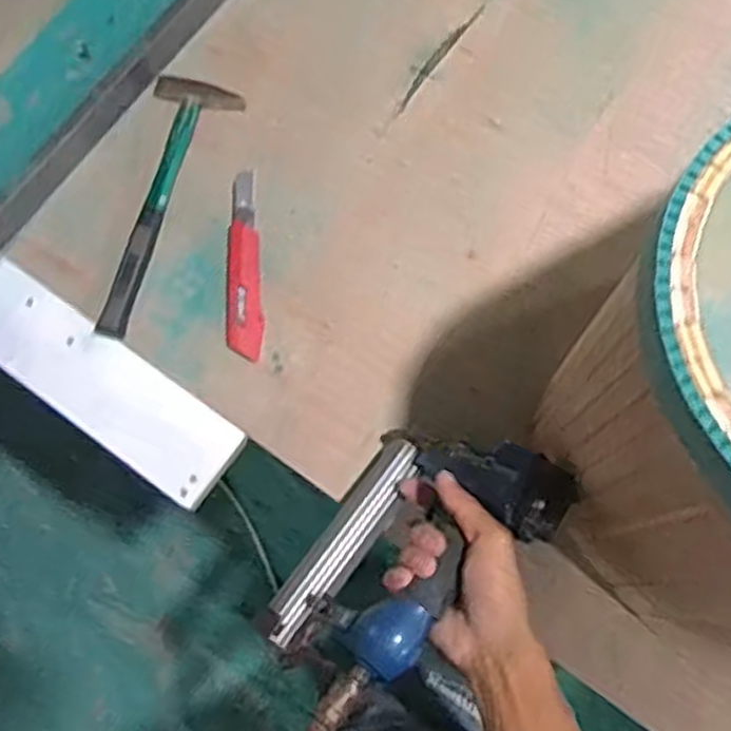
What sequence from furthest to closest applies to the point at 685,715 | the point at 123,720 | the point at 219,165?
the point at 123,720 → the point at 219,165 → the point at 685,715

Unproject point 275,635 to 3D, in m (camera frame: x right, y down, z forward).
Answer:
(-0.069, 0.207, 0.596)

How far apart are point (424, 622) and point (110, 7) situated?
68.3cm

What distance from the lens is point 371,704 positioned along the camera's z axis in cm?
67.2

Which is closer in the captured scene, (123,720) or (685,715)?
(685,715)

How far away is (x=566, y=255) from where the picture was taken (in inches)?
29.33

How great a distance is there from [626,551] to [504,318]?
0.834ft

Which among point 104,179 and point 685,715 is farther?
point 104,179

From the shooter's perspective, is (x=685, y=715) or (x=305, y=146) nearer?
(x=685, y=715)

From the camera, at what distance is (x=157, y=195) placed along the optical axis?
0.77 m

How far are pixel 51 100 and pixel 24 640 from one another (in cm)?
106.9

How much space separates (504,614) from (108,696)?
3.748 feet

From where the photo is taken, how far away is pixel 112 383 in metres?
0.74

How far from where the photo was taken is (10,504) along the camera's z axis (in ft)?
5.02

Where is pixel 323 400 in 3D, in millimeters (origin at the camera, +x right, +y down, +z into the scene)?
(-39, 32, 725)

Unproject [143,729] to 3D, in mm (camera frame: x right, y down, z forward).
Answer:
(-395, 648, 1383)

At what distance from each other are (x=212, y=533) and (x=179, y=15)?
3.118 feet

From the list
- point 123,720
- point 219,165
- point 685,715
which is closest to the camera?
point 685,715

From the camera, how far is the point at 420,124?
2.616 feet

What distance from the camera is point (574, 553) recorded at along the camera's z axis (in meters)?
0.67

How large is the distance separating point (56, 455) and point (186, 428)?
3.118ft

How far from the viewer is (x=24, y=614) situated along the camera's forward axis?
1.47m

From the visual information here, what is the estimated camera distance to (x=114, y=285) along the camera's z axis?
73.9 cm
